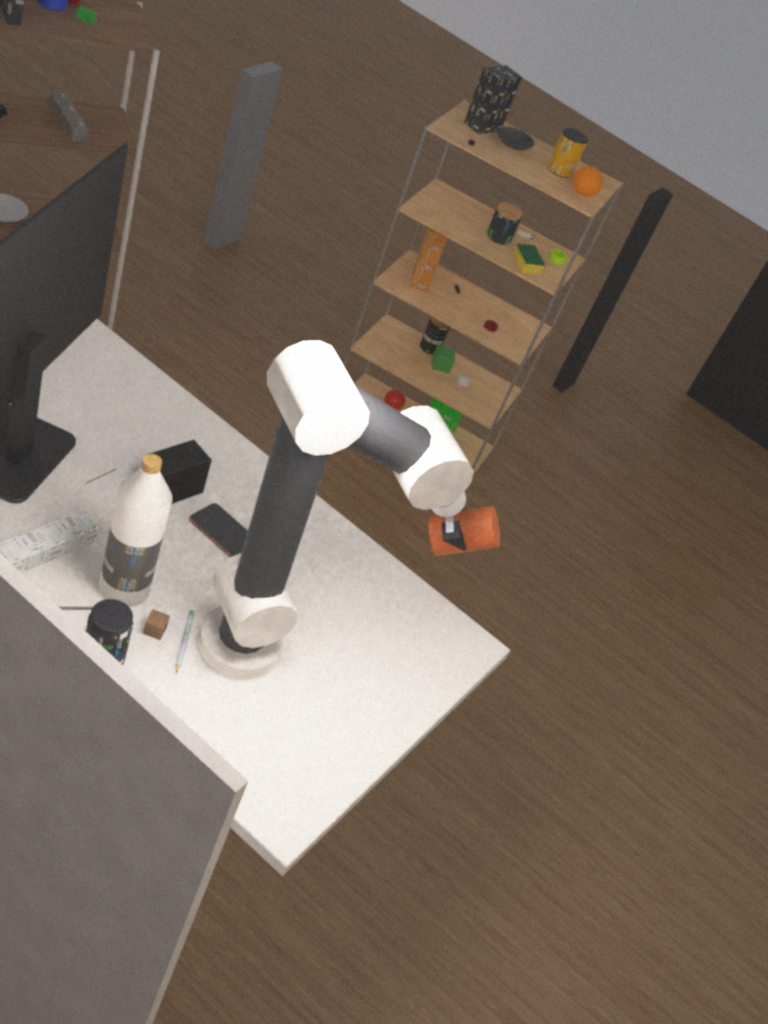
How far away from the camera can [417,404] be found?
4006 millimetres

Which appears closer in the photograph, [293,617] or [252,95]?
[293,617]

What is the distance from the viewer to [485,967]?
266.0 cm

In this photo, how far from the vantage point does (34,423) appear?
2.171 m

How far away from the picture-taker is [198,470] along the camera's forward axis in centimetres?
222.2

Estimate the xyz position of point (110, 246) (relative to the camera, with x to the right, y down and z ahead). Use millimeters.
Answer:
(-511, -496, 2221)

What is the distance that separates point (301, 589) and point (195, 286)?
7.186 ft

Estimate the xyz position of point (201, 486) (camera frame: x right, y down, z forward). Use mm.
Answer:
(-348, -49, 2267)

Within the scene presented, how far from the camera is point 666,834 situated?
10.057ft

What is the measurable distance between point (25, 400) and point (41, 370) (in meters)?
0.060

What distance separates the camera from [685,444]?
14.161 feet

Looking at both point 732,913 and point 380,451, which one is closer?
point 380,451

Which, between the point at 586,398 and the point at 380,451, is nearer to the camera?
the point at 380,451

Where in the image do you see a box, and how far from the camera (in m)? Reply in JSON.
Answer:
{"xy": [49, 541], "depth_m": 2.045}

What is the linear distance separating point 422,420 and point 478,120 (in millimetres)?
1690

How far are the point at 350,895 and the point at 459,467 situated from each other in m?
1.306

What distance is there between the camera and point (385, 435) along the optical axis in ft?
5.623

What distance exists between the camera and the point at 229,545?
2203 millimetres
